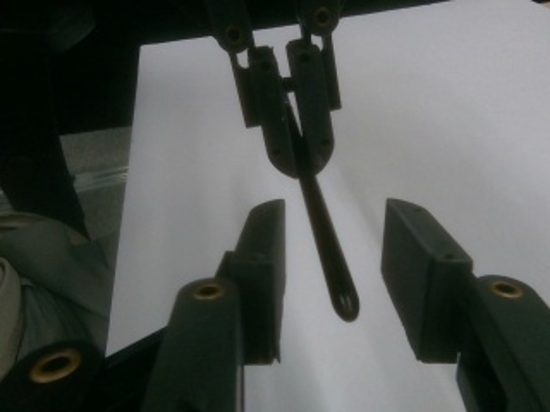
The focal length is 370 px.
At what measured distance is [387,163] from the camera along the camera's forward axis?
0.257 m

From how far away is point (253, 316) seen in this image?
0.247 ft

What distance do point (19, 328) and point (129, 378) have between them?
8.46 inches

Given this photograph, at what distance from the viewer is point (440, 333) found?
73 mm

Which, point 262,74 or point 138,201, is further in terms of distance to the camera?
point 138,201

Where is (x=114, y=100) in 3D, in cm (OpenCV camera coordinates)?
(-48.5, -32.2, 116.9)

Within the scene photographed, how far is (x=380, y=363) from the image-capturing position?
0.161m

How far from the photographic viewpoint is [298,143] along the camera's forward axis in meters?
0.127

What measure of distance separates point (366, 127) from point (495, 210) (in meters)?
0.116

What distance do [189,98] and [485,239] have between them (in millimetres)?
274

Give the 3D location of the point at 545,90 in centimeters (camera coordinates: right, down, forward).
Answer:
(23.4, -10.0, 30.4)

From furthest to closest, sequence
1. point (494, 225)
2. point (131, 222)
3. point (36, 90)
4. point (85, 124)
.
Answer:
1. point (85, 124)
2. point (36, 90)
3. point (131, 222)
4. point (494, 225)

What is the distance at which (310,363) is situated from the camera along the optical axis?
0.541ft

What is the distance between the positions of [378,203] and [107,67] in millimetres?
1073

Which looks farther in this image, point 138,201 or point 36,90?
point 36,90

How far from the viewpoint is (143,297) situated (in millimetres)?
201

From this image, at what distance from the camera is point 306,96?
118mm
